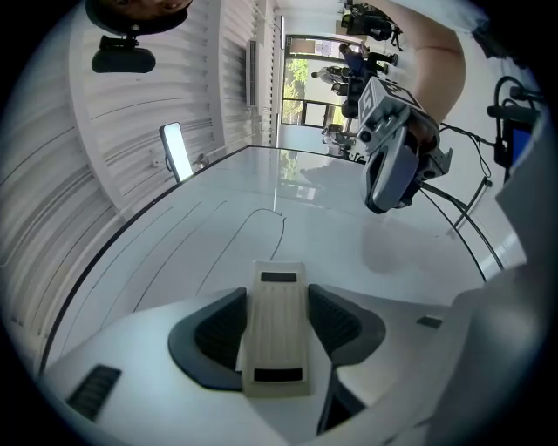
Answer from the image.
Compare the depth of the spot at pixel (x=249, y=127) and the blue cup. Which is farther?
not in view

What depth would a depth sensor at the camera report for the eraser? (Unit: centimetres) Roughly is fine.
9

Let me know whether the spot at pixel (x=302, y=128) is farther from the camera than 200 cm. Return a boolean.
true

